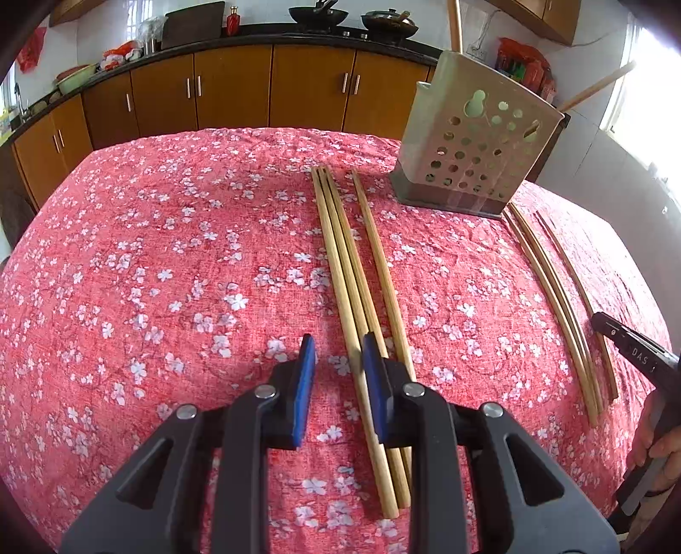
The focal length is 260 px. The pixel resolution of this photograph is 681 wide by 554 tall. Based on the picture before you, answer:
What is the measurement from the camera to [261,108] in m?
1.046

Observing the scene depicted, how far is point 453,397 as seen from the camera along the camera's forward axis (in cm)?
12.5

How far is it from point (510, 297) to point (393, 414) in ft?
0.533

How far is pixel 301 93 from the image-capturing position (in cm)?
101.9

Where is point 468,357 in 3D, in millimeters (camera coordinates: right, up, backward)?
(79, -48, -142)

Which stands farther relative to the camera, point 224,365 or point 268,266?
point 268,266

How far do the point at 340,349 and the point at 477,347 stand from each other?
89 millimetres

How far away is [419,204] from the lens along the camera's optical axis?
0.227 m

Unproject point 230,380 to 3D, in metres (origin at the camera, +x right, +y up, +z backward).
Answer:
(-0.054, -0.051, -0.115)

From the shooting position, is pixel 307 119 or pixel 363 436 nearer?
pixel 363 436

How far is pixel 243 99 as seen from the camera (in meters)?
0.987

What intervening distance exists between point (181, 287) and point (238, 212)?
77mm

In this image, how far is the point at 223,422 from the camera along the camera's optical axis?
0.069m

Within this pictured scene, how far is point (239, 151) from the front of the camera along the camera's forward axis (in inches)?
9.80

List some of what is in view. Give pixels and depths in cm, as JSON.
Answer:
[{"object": "perforated metal utensil holder", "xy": [473, 154], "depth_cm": 18.5}, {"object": "red flowered tablecloth", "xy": [170, 255], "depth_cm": 15.3}]

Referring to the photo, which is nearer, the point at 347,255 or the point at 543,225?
the point at 347,255

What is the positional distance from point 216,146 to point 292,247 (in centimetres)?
18.9

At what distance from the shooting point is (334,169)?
0.805 feet
